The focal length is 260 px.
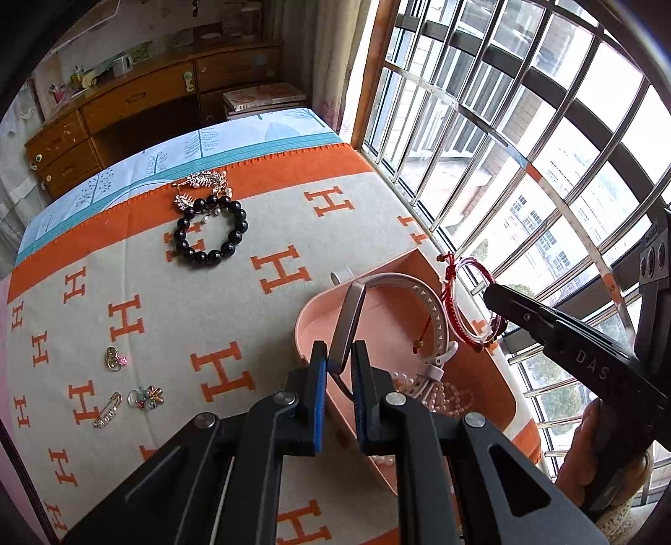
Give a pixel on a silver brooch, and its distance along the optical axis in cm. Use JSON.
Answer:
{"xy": [201, 182], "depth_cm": 28.2}

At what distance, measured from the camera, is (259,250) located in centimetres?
25.1

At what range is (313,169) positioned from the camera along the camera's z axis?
1.055 ft

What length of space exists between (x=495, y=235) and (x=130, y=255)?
2.444 feet

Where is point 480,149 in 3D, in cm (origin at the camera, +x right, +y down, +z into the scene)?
(34.8, -32.0, 47.9)

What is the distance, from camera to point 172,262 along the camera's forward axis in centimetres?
23.1

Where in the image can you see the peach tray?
[313,312]

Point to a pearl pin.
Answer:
(107, 411)

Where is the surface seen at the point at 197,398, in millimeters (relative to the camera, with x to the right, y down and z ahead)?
(-113, 94, 177)

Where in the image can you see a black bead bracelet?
(210, 231)

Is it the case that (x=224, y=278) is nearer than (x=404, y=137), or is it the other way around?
(x=224, y=278)

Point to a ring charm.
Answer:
(114, 359)

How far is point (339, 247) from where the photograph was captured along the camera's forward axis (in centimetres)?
26.4

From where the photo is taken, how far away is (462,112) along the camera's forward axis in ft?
1.536

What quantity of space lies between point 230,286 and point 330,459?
17.5cm

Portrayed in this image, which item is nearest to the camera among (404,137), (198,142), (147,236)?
(147,236)

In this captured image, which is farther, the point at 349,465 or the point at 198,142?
the point at 198,142

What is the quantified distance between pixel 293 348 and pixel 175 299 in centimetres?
12.4

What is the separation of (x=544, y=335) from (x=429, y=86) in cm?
71.5

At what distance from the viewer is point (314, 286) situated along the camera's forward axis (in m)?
0.240

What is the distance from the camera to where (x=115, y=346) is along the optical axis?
18.0 cm

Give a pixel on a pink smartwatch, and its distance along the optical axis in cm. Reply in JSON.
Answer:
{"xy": [403, 310], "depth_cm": 23.5}

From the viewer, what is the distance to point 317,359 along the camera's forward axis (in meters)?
0.103
